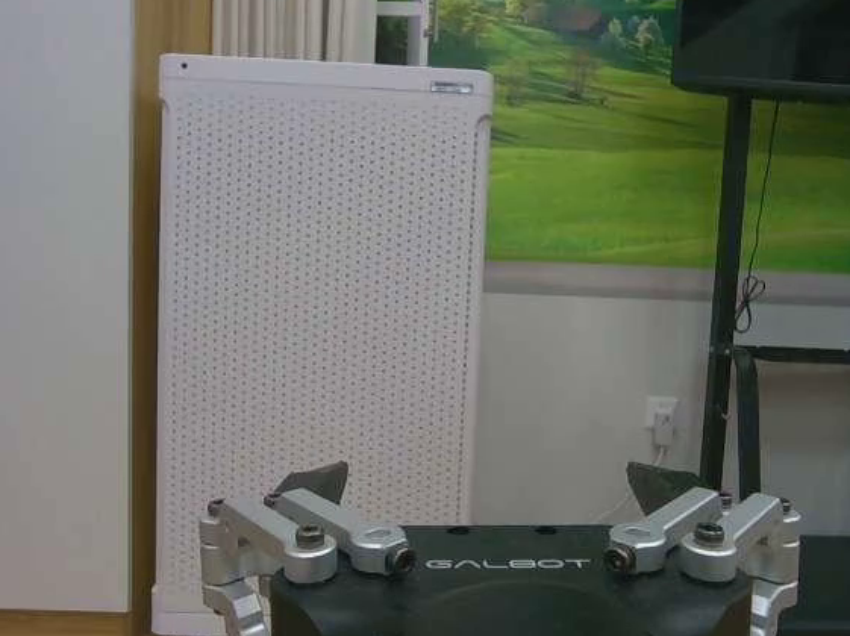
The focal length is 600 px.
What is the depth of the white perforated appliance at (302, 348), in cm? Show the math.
Real size ≈ 54.6 cm
Opposite edges: (160, 344), (478, 354)
Size in pixels = √((478 − 160)² + (354 − 344)²) = 318 px
Depth = focal length × real size / size in pixels = 600 × 54.6 / 318 = 103.0 cm
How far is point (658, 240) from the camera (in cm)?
154.3
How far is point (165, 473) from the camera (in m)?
1.036
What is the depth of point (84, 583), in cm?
107.9
